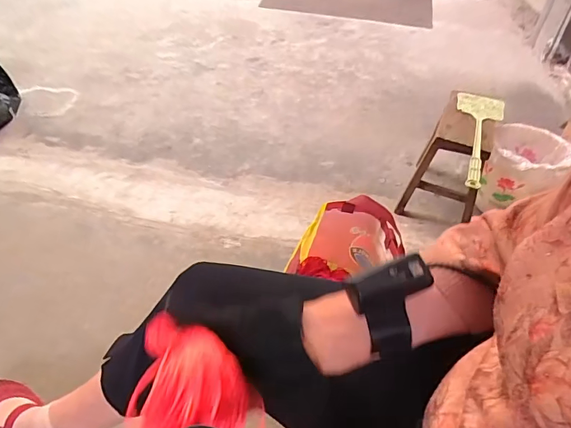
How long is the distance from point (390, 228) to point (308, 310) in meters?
0.435

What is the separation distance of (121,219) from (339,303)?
3.191ft

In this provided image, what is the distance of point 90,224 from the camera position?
1.185m

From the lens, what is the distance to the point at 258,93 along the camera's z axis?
1805 millimetres

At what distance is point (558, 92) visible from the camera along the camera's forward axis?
1.823 meters

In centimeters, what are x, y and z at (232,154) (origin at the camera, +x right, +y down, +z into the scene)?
(-18.4, -20.7, 149.4)

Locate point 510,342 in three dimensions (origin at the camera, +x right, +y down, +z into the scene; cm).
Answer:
(12.9, 7.3, 24.7)

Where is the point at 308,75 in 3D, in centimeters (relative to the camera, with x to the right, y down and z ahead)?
(10.3, -61.6, 190.9)

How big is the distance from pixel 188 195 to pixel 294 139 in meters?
0.472

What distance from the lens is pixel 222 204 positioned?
1282 millimetres

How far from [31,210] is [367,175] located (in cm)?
102.7

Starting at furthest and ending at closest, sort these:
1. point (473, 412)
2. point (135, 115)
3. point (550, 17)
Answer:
point (550, 17) > point (135, 115) > point (473, 412)

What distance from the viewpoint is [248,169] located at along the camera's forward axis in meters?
1.441

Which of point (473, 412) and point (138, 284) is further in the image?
point (138, 284)

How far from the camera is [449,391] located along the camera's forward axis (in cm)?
30.8

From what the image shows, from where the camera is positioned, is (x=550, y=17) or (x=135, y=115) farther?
(x=550, y=17)

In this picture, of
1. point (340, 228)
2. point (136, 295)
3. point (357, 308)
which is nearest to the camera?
point (357, 308)

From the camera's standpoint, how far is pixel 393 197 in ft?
4.466

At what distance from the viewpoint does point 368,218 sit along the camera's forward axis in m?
0.858

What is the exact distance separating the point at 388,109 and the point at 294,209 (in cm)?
73.0

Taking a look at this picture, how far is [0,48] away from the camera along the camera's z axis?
2021 mm

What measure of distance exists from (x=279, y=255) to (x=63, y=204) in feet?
2.087

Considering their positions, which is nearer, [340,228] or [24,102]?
[340,228]
